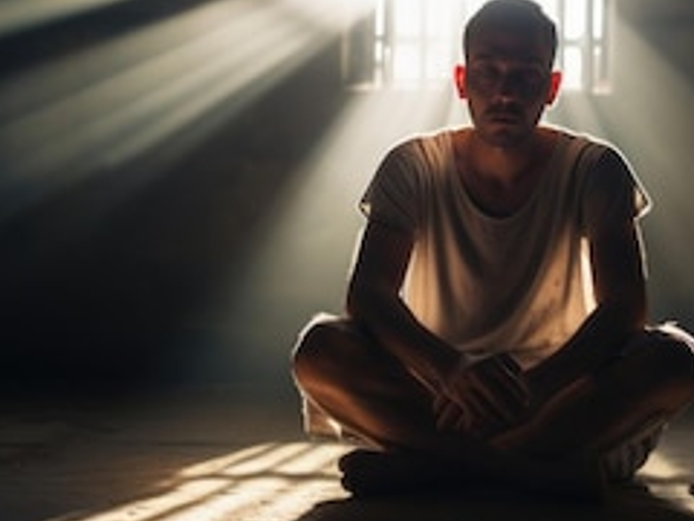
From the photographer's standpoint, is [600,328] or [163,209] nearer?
[600,328]

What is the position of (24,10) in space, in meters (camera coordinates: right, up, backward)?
(-1.37, 1.07, -5.91)

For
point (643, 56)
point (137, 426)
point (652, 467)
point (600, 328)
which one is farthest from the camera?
point (643, 56)

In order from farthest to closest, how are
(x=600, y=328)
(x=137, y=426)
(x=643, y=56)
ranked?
1. (x=643, y=56)
2. (x=137, y=426)
3. (x=600, y=328)

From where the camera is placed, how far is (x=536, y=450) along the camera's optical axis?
273cm

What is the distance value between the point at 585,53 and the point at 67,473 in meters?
3.21

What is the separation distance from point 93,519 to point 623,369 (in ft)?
3.52

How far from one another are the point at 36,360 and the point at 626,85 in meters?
2.77

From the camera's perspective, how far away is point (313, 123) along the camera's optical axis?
5.78 meters

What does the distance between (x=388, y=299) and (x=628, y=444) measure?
0.61m

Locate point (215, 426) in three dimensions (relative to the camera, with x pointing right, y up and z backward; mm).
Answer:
(-408, -524, -4268)

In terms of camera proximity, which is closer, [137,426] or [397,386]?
[397,386]

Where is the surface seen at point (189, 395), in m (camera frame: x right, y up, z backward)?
(-0.61, -0.52, -5.30)

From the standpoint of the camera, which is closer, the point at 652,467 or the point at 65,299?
the point at 652,467

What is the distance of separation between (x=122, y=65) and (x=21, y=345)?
127cm

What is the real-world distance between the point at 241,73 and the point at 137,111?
1.56ft

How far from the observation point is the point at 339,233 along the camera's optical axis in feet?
18.9

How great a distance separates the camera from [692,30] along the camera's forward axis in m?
5.46

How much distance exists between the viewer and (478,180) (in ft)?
9.66

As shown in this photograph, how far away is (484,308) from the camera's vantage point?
2916 mm

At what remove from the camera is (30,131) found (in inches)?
231

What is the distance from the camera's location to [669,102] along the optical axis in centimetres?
550

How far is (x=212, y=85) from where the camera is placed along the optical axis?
584 cm
